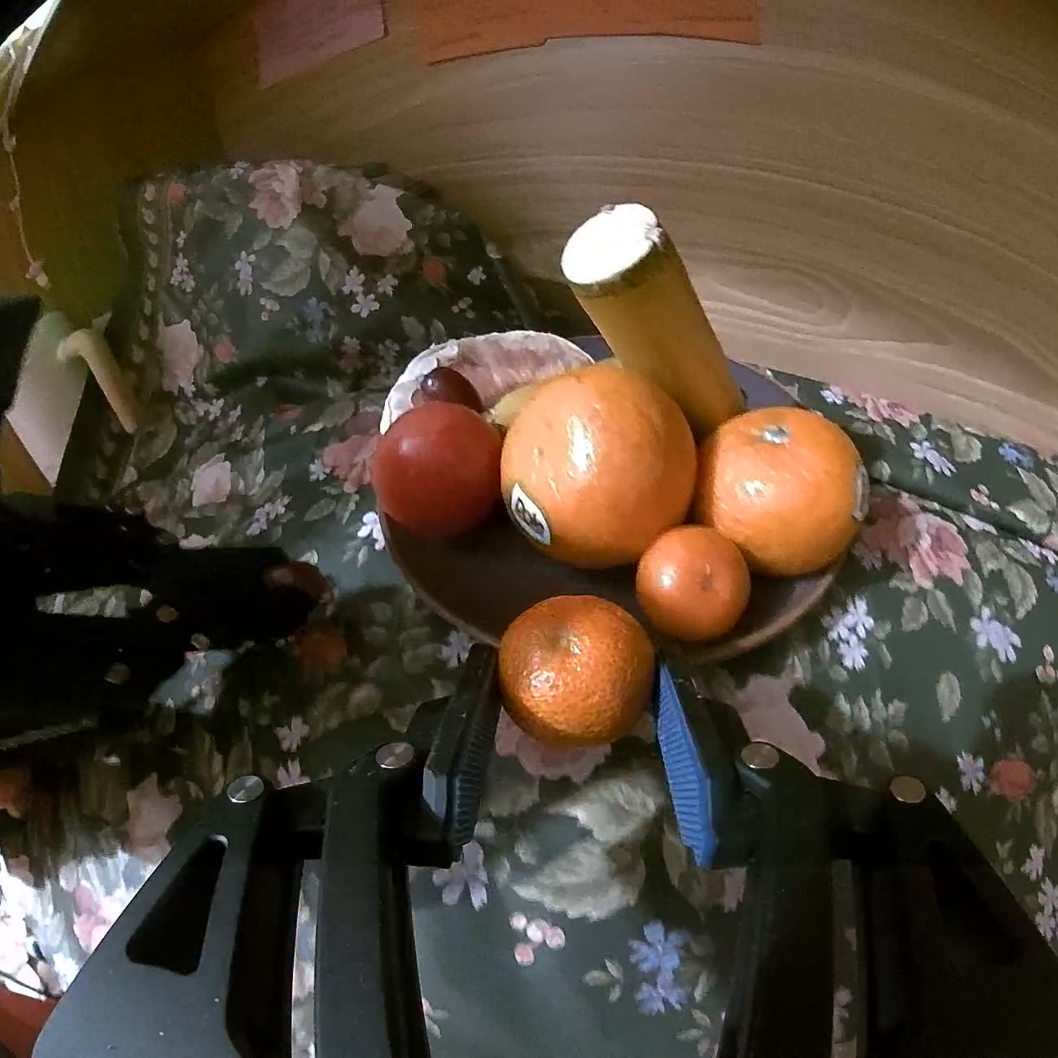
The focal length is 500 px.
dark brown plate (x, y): (505, 591)
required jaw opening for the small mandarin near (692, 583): 0.034 metres
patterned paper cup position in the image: No patterned paper cup in this image
